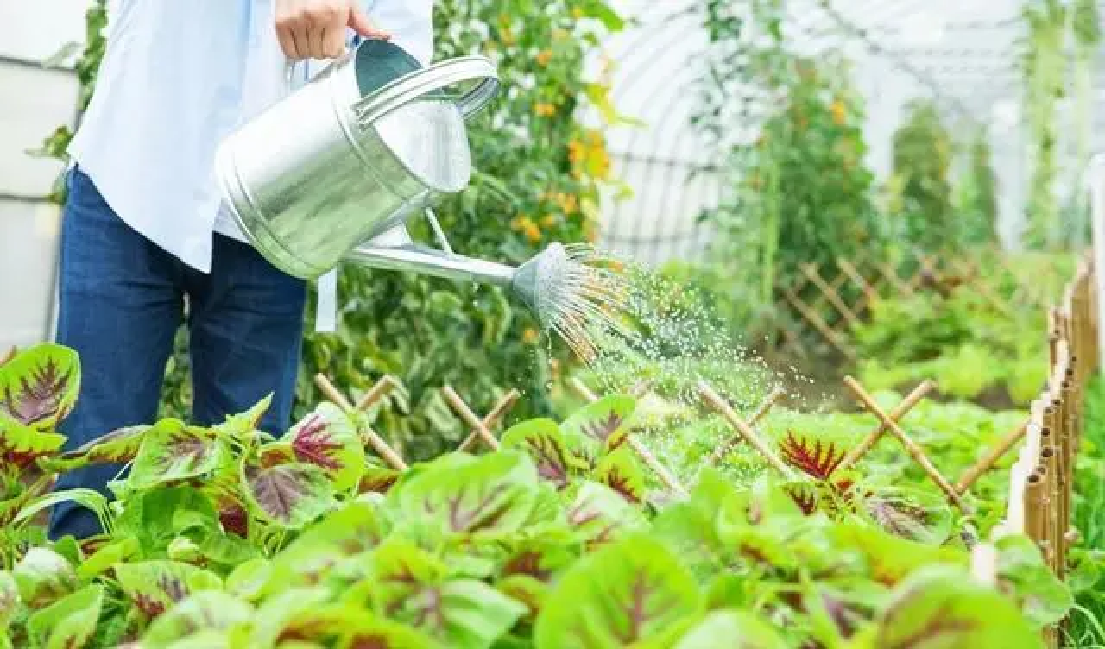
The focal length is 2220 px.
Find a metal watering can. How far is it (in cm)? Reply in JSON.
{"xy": [368, 171], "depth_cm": 277.9}
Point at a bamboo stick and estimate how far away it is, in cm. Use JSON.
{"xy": [907, 444], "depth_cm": 350.1}
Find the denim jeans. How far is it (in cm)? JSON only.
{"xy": [147, 323], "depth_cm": 313.1}
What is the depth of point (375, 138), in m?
2.764
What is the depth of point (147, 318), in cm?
312.9
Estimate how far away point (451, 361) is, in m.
4.786
